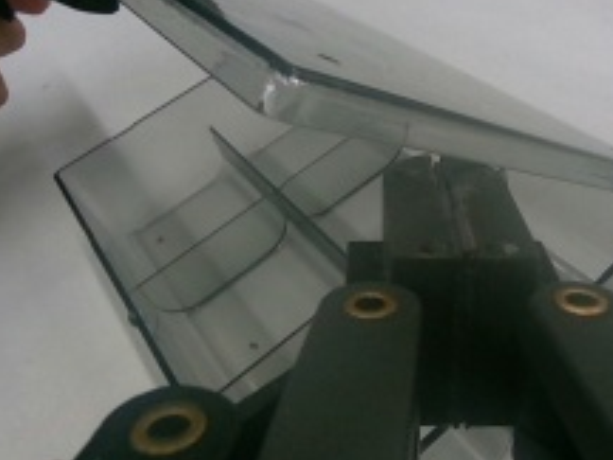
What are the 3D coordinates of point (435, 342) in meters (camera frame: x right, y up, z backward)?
(0.017, -0.015, -0.080)

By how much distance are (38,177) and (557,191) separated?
0.853ft

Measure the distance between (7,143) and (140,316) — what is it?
0.766 ft

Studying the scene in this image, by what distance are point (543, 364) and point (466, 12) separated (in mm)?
285

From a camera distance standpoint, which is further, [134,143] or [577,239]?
[134,143]

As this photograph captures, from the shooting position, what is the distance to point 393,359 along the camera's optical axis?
63 mm

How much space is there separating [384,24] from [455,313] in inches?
11.06

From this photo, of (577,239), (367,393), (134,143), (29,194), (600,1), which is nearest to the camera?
(367,393)

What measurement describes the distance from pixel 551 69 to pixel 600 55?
0.022 metres

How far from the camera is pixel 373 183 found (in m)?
0.250

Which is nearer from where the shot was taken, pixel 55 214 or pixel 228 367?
pixel 228 367

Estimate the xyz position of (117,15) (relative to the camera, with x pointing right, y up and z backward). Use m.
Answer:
(-0.128, 0.149, -0.444)

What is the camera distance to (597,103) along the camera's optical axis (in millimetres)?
238

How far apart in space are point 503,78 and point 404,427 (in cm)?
24.5

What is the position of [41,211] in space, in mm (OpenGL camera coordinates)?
(-126, 9, -318)

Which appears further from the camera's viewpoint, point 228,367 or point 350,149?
point 350,149

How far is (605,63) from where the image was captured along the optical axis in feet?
0.828

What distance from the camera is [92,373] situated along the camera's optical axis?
9.39 inches

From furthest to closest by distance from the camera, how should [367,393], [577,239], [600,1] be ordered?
[600,1], [577,239], [367,393]

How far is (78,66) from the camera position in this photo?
0.410 metres

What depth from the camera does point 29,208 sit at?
322mm

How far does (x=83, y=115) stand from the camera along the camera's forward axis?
36.8 cm

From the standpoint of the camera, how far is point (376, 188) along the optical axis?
0.247 metres
